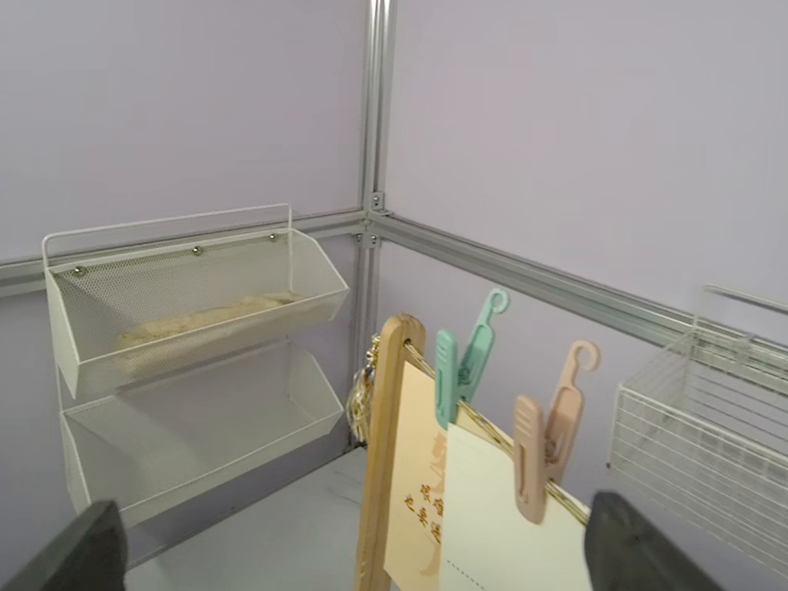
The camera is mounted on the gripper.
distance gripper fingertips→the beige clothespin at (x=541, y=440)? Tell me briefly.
Close to 0.160 meters.

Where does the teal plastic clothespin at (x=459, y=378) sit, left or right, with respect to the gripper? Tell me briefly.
My answer: right.

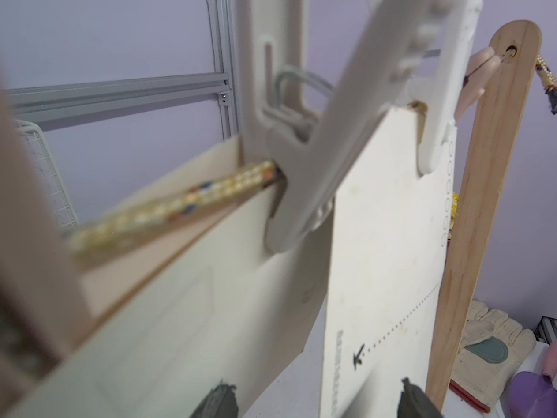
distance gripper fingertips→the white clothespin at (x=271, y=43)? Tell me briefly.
Close to 0.095 meters.

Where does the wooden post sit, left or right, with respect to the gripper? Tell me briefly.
My answer: right.

